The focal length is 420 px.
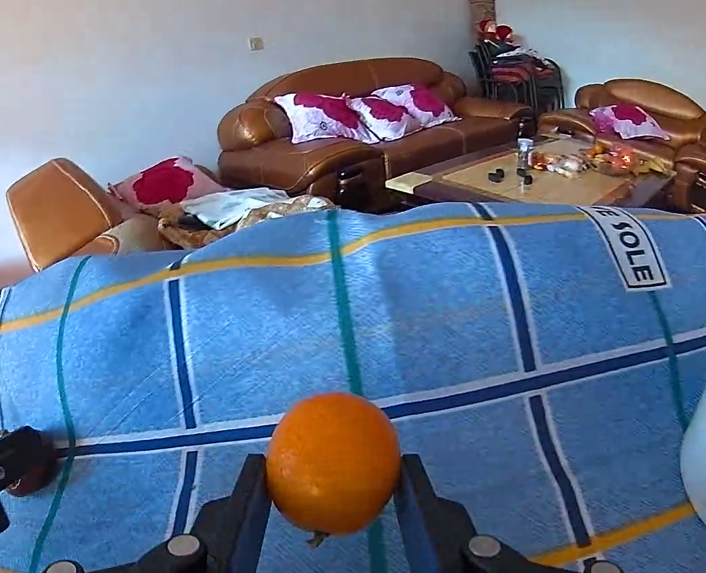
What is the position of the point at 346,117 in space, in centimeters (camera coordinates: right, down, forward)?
(-2.7, -94.6, 218.4)

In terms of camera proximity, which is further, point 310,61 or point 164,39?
point 310,61

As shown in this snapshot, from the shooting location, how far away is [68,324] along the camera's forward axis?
19.1cm

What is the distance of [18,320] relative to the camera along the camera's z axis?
19.9 cm

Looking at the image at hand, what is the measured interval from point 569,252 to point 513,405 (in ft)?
0.257

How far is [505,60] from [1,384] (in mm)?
3902

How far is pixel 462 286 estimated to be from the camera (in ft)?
0.599

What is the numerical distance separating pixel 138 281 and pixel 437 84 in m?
3.361

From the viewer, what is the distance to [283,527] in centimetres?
13.6

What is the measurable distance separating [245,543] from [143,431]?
5.09 inches

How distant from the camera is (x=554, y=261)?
18.0 centimetres

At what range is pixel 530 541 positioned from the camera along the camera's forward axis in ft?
0.389

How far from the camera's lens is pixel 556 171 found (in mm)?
1444

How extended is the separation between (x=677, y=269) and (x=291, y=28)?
293.9 centimetres

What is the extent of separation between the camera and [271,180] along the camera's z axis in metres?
2.006

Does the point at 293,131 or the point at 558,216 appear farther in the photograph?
the point at 293,131

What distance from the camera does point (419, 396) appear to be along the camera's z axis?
172mm

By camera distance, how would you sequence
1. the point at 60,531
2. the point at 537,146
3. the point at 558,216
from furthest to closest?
the point at 537,146, the point at 558,216, the point at 60,531

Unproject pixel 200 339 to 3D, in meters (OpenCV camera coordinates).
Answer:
(-0.071, 0.023, 0.183)

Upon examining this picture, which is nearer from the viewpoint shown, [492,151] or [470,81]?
[492,151]

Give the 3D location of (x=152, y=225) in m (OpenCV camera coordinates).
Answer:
(-0.544, -0.187, 1.051)

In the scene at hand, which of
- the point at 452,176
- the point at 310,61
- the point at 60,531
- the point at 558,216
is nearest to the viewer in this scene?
the point at 60,531
